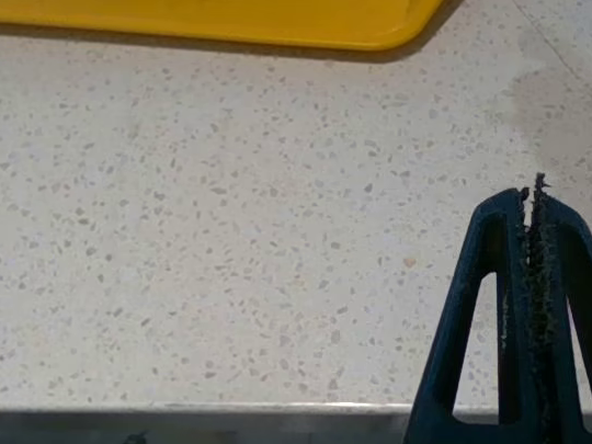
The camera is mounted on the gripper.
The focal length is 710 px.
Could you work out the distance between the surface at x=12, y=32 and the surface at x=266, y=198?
6.1 inches
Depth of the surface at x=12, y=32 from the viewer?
14.7 inches
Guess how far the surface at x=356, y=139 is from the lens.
12.5 inches
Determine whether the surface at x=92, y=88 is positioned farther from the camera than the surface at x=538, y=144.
yes
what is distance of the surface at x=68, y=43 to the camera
14.3 inches
